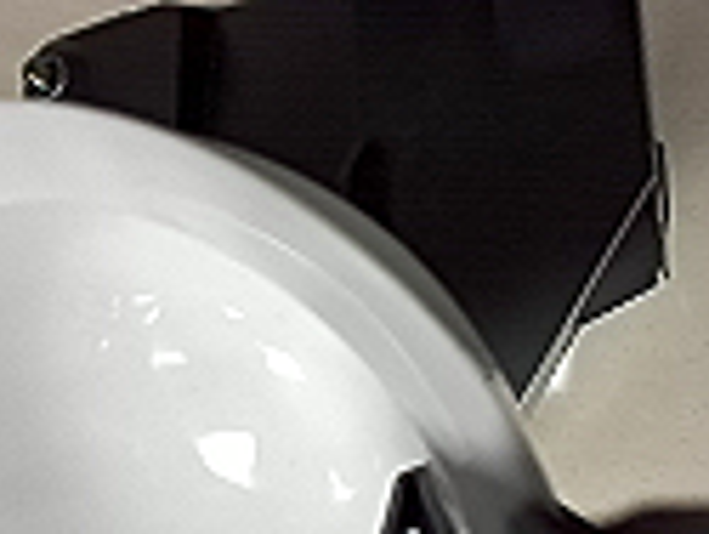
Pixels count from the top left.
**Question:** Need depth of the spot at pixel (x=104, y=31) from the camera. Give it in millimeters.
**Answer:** 569 mm.

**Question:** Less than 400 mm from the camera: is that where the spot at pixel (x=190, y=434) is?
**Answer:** Yep.

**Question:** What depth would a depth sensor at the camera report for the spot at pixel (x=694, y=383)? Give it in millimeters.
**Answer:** 601 mm.

